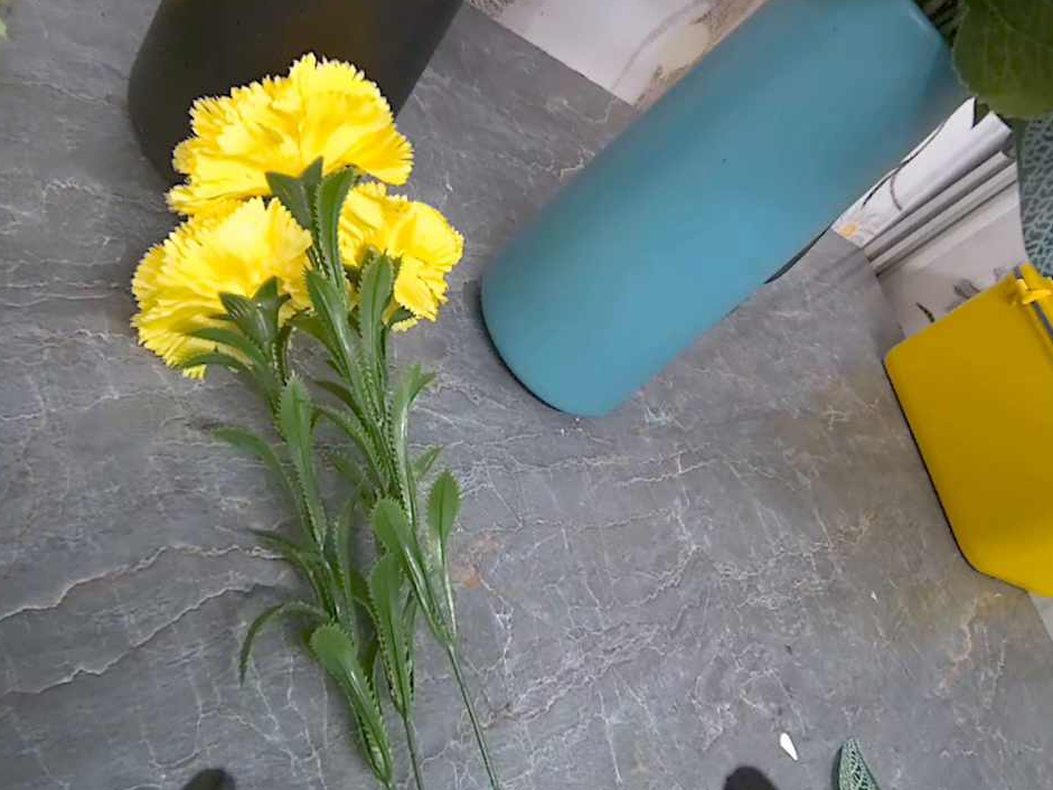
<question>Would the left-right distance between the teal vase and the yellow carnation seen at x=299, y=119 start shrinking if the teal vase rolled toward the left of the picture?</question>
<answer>Yes</answer>
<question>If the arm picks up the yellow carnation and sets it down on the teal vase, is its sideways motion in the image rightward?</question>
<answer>Yes</answer>
